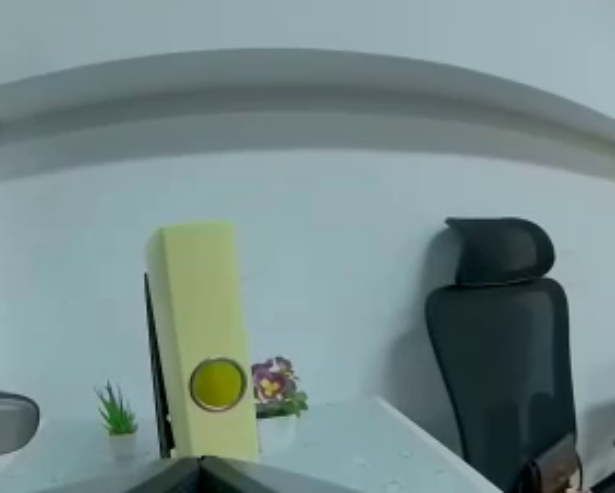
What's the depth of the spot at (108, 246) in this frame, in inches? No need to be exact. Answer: 25 in
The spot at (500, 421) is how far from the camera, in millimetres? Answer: 700 mm
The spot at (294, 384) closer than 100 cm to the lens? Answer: yes
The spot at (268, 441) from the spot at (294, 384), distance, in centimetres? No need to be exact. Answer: 11 cm
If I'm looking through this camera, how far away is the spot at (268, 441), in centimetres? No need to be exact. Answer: 51 cm
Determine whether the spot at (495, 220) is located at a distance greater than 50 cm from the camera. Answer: yes
